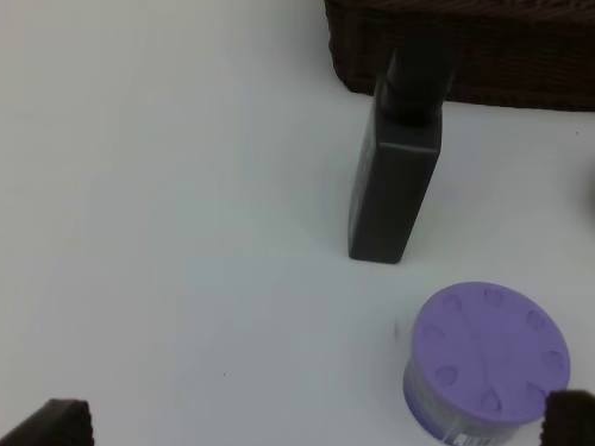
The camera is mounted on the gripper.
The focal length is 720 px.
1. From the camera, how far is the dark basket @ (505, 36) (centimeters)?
46.5
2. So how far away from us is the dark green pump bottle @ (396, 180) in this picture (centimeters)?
37.5
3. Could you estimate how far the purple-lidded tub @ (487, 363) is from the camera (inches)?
13.6
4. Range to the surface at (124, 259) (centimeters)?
43.0
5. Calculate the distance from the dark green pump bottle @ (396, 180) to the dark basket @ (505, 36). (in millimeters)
155
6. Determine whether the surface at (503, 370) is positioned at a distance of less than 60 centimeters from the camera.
yep
